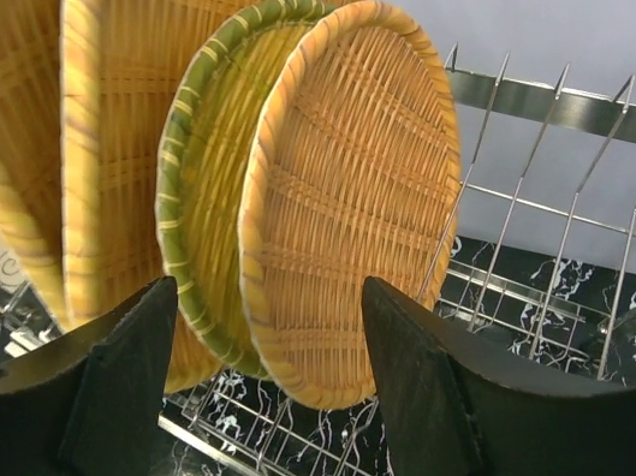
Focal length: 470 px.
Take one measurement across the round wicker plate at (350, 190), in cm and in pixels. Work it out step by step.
True span ~ 16.7 cm
Opposite edges: (312, 406), (387, 5)
Apparent span = sqrt((387 - 312)**2 + (406 - 5)**2) = 408 px
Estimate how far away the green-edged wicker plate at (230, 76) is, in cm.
18.6
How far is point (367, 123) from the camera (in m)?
0.217
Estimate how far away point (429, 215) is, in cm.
26.8
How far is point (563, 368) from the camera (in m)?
0.518
